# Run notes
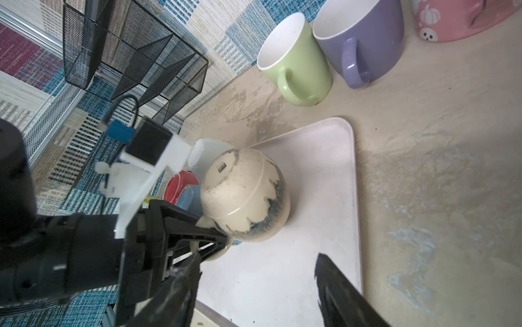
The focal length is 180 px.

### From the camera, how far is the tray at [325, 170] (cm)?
24.6 cm.

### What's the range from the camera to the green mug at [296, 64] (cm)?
Estimated at 24.6 cm.

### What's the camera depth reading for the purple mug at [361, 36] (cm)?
I'd say 19.3 cm.

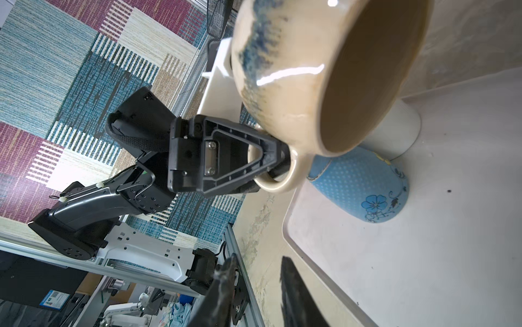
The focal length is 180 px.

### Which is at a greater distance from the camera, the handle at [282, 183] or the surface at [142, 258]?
Farther: the surface at [142, 258]

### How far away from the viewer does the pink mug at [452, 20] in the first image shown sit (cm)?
17.6 cm from the camera.

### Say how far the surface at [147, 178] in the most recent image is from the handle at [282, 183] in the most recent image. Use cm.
24.0 cm or so.

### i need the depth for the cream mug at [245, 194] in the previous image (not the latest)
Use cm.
That's 18.7 cm.

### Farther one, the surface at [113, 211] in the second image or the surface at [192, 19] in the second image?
My answer is the surface at [192, 19] in the second image.

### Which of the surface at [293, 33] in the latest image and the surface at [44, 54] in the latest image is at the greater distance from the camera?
It's the surface at [44, 54] in the latest image.

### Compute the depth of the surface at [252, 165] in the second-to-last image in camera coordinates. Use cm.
It's 19.6 cm away.

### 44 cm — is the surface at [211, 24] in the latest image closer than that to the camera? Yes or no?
no

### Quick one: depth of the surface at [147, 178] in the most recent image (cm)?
Depth: 28.2 cm.

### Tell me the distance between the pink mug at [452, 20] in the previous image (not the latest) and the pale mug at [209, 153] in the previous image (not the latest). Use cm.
I'd say 31.4 cm.

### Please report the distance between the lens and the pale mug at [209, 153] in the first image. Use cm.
It's roughly 29.7 cm from the lens.

